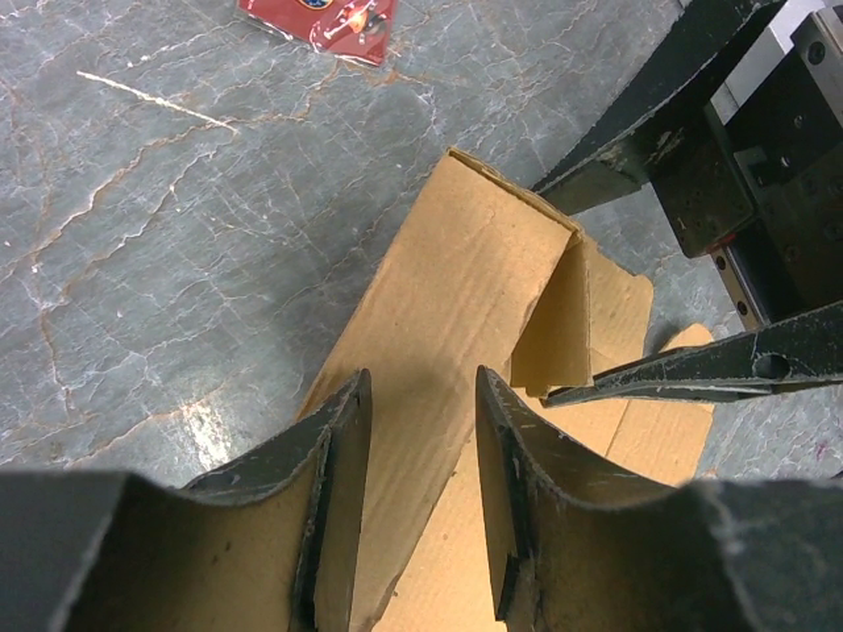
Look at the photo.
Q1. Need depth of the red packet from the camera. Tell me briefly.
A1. 9.9 inches, roughly.

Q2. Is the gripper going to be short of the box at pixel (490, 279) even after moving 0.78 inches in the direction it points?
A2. yes

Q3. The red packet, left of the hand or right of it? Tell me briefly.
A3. Left, judging by the image.

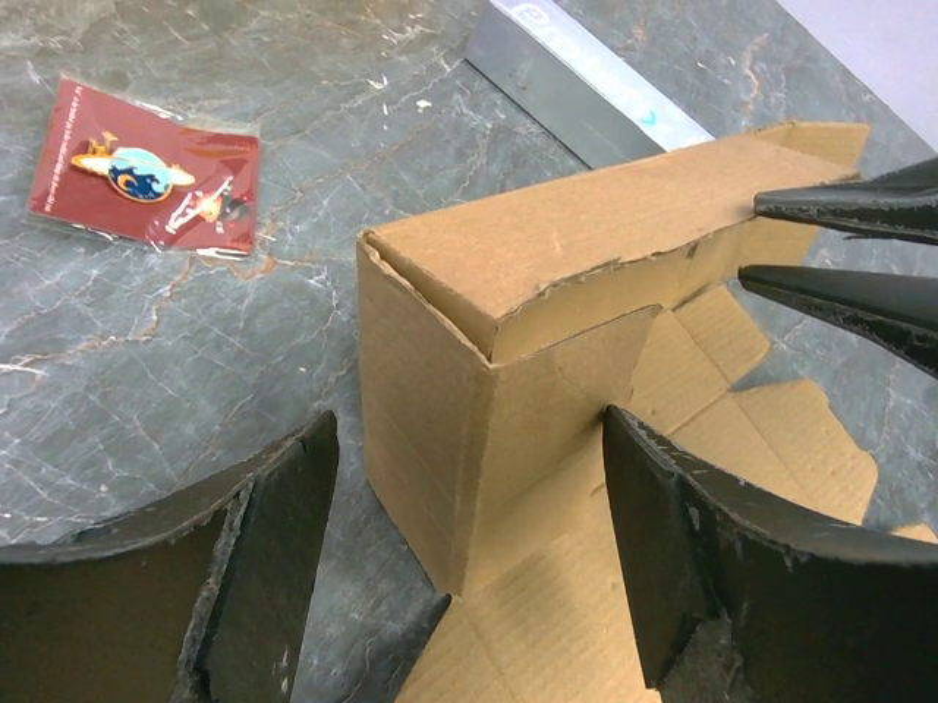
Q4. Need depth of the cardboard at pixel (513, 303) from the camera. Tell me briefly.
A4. 4.3 inches, roughly.

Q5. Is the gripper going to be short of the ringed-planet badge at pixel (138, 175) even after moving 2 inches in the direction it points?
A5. yes

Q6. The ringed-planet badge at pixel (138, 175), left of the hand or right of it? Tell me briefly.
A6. Left, judging by the image.

